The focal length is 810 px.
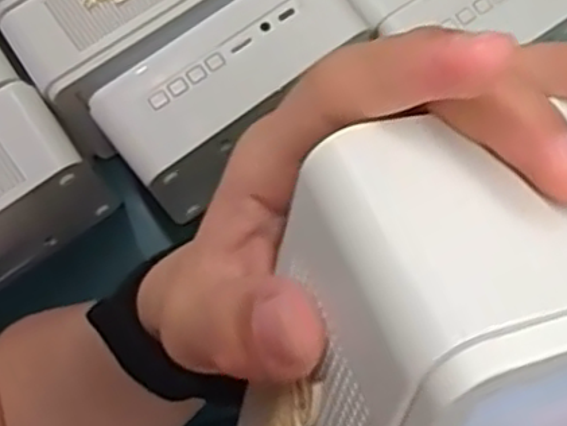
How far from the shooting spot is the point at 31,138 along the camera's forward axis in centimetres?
40.1

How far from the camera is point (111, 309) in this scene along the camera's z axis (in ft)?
0.937

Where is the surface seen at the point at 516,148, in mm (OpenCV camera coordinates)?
(42, -12, 142)

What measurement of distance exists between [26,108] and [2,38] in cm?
4.3

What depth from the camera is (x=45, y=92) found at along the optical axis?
1.351 feet

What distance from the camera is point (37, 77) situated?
41.1 centimetres

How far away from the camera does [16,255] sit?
0.460 m

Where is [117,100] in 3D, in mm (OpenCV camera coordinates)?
(-80, -56, 403)

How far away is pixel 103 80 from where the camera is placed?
16.22 inches

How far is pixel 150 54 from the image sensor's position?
41.0 cm

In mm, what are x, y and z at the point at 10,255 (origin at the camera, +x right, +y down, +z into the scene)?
(-143, 20, 453)

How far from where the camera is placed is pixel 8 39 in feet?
1.368

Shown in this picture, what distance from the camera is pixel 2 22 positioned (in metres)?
0.419
